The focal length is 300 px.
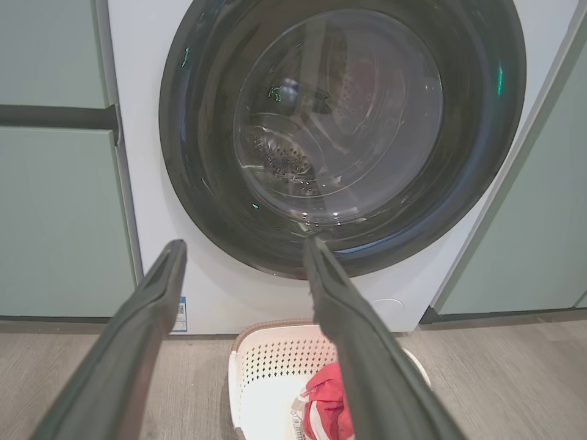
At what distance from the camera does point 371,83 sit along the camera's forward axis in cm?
43.4

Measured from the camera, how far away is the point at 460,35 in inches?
14.89

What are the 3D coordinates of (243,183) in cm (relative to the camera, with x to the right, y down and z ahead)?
(-8.1, -5.9, 47.7)

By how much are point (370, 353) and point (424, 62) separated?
1.472ft

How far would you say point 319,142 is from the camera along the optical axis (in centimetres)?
47.7

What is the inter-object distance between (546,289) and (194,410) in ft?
2.765

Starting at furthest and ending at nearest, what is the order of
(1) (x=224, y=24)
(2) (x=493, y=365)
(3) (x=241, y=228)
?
(2) (x=493, y=365), (3) (x=241, y=228), (1) (x=224, y=24)

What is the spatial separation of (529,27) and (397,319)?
58.3 cm

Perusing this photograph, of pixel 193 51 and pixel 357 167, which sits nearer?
pixel 193 51

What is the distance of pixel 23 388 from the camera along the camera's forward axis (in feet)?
1.727

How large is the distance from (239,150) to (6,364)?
2.238 ft

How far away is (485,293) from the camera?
73.7 centimetres

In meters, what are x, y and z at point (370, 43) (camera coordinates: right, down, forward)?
(0.100, -0.233, 0.402)

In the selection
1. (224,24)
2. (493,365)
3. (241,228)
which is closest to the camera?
(224,24)

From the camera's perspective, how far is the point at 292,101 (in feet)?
1.423

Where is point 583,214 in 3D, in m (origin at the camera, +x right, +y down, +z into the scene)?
(0.574, -0.012, 0.651)

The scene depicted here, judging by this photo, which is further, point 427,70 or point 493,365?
point 493,365

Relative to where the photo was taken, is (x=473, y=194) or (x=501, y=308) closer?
(x=473, y=194)

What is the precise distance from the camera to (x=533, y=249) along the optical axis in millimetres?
680

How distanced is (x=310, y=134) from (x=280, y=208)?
5.26 inches

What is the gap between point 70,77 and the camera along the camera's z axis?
1.113 feet

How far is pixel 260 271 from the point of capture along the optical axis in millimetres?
576

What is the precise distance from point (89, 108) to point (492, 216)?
700 mm
